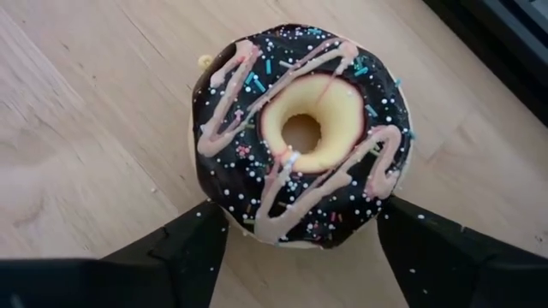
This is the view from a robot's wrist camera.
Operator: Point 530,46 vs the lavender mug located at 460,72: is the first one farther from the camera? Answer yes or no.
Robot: Not visible.
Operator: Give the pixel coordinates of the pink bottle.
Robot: Not found.
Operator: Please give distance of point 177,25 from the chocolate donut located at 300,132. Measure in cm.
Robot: 7.4 centimetres.
